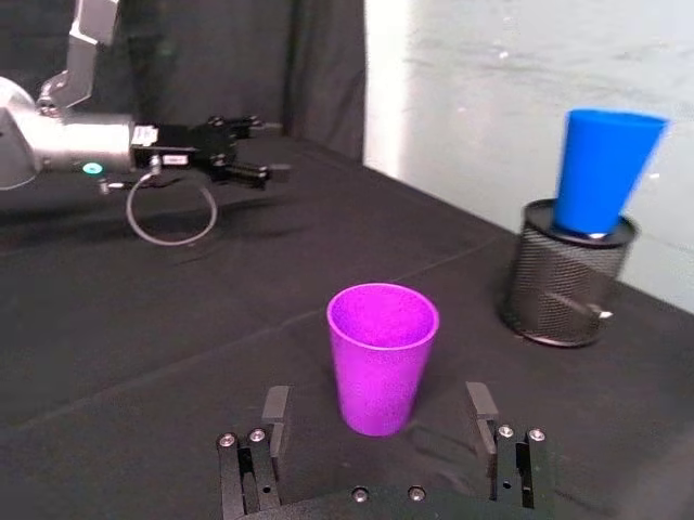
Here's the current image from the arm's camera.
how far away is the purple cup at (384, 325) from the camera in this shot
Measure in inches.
11.6in
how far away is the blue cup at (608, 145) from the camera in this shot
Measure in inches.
11.2in
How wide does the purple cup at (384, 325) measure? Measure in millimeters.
58mm
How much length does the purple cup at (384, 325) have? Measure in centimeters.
9.4cm
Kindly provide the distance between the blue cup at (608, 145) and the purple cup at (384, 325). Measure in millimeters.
194mm
